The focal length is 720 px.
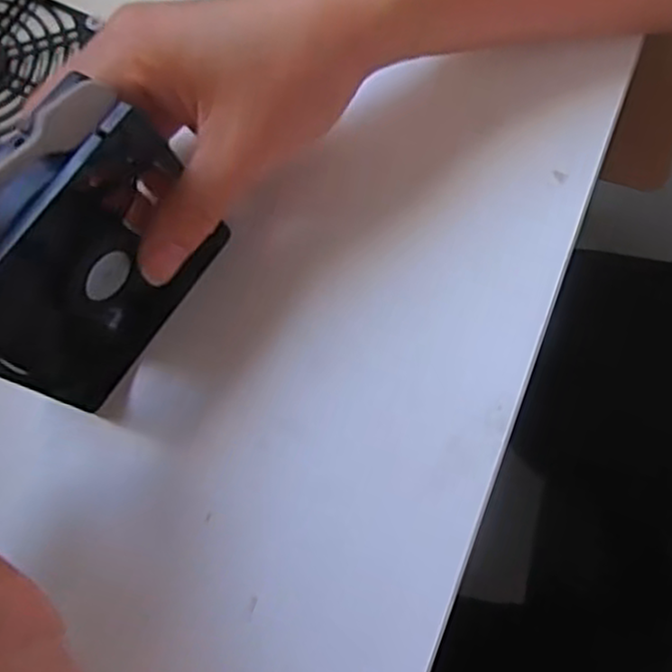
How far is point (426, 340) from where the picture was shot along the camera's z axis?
0.966ft

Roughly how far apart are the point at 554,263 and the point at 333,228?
95 mm

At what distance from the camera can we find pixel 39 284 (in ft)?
0.855

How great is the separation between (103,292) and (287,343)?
71mm

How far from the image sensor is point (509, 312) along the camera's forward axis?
0.965ft

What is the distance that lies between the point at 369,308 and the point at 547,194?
92mm

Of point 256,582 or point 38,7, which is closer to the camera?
point 256,582

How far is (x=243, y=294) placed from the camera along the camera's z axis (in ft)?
1.017

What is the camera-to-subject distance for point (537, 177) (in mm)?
304

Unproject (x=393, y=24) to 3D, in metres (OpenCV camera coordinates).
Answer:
(0.022, -0.111, 0.259)

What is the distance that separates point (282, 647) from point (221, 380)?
0.343 feet

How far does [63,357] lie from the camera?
0.276m

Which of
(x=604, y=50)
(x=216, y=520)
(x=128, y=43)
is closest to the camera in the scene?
(x=128, y=43)

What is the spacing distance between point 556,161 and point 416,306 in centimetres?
8.9

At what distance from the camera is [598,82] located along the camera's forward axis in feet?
1.015

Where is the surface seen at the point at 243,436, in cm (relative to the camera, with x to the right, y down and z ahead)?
(-3.5, 3.9, 29.3)

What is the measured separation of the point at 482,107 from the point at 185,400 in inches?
6.93

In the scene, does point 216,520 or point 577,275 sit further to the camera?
point 577,275

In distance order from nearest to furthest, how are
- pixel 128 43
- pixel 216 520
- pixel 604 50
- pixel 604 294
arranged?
pixel 128 43 < pixel 216 520 < pixel 604 50 < pixel 604 294

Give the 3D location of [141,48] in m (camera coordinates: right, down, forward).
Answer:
(-0.061, -0.093, 0.250)

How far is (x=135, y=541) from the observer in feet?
0.901

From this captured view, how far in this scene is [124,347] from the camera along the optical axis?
0.980 ft

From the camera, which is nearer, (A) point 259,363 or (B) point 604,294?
(A) point 259,363
